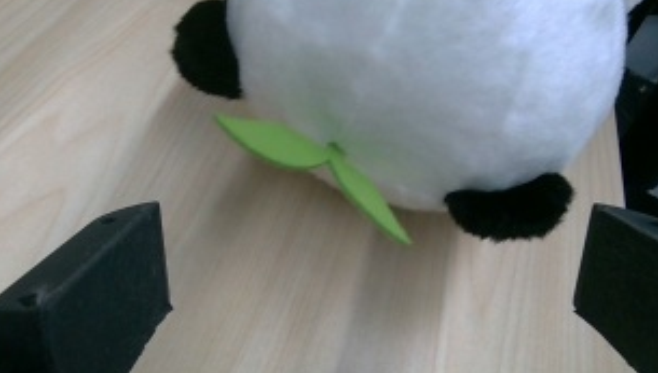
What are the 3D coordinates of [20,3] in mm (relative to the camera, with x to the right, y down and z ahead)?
(-146, -87, 222)

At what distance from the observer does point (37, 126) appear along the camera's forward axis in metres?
0.188

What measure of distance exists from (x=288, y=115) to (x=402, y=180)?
0.041 meters

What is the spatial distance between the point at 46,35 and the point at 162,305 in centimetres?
18.0

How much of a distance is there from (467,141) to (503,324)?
0.295 feet

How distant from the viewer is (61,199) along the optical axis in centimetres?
17.3

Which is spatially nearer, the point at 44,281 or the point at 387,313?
the point at 44,281

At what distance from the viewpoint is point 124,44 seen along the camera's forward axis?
22.1cm

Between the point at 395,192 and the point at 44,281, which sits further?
the point at 395,192

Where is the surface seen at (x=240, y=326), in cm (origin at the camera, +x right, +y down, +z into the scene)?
(-3.1, 4.9, 16.2)

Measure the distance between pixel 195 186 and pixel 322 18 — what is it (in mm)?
92

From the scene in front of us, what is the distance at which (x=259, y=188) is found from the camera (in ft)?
0.634

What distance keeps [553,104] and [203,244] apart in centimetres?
12.6

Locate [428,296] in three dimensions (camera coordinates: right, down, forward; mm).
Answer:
(39, 43, 182)

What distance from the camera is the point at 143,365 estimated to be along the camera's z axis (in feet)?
0.487

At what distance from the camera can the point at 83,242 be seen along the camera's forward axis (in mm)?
76

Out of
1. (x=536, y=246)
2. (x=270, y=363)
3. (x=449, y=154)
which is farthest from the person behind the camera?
(x=536, y=246)

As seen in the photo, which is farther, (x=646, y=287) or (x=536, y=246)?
(x=536, y=246)

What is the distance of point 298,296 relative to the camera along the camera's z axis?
0.171 m

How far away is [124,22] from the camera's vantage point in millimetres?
229

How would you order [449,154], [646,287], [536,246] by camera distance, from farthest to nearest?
[536,246]
[449,154]
[646,287]

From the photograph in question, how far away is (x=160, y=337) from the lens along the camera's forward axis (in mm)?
154

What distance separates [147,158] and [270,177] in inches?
1.98
